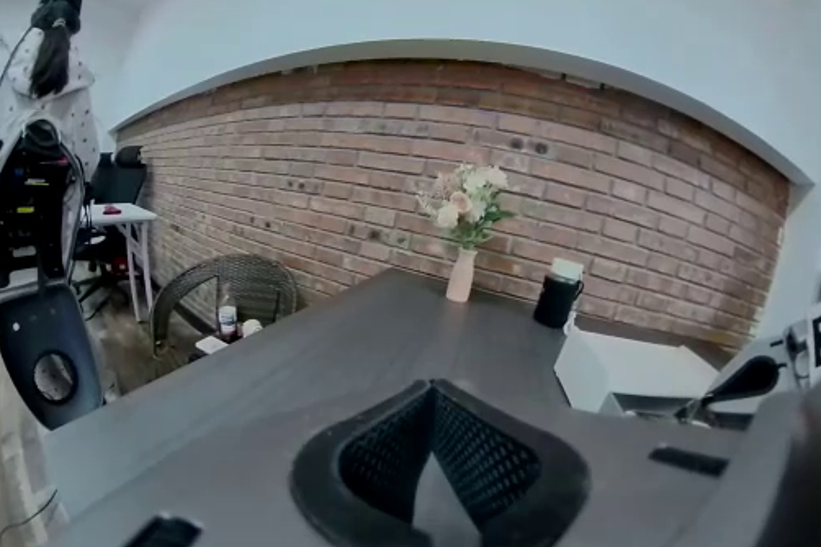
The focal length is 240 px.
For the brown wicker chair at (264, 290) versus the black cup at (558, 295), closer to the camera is the black cup.
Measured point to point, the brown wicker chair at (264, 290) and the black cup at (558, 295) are 94.2 cm apart.
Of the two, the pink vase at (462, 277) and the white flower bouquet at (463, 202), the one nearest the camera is the white flower bouquet.
